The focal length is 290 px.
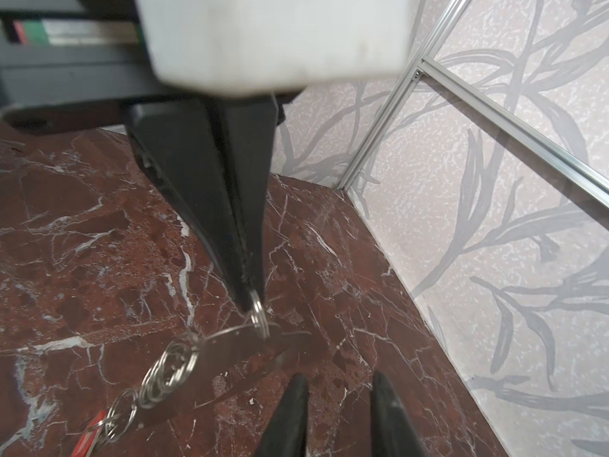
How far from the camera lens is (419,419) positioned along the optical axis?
44.5 centimetres

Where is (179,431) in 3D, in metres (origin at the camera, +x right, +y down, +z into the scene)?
(-0.121, 0.187, 0.312)

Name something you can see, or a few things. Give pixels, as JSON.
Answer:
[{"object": "keyring", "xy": [258, 316]}]

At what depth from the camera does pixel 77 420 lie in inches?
11.30

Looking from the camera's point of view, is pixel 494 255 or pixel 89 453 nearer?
pixel 89 453

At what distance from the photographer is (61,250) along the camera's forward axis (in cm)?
38.5

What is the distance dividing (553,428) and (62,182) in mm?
840

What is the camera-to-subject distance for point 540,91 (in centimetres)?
50.7

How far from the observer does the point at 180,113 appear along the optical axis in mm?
92

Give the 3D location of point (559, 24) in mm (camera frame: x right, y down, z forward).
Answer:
(476, -357, 486)

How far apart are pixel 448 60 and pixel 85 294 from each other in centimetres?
80.7

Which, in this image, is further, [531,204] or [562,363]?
[531,204]

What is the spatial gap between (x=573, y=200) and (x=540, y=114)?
16.5 centimetres

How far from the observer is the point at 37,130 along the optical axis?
0.089 meters

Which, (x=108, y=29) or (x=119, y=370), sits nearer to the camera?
(x=108, y=29)

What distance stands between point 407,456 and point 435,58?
837 mm

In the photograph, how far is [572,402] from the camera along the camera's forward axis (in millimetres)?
440

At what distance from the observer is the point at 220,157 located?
10.8 centimetres
